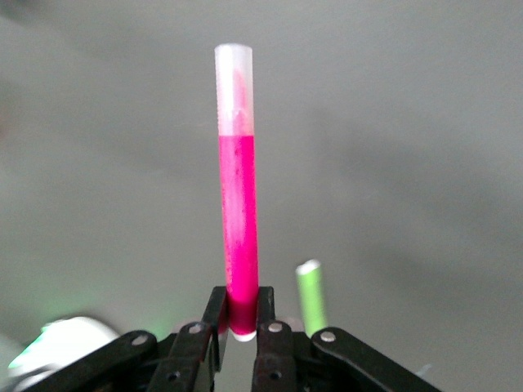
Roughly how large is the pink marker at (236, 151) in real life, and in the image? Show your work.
Actual size ≈ 13.0 cm
Edges: (233, 44), (242, 340)
Size in the image = √((242 − 233)² + (340 − 44)²) = 296 px
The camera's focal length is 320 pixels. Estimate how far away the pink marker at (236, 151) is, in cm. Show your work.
Depth = focal length × actual size / size in the image = 320 × 13.0 / 296 = 14.1 cm
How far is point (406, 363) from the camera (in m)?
0.39
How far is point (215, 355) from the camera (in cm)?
12.6
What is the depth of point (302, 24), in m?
0.27
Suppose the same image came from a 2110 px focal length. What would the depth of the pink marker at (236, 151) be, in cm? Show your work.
Depth = focal length × actual size / size in the image = 2110 × 13.0 / 296 = 92.7 cm
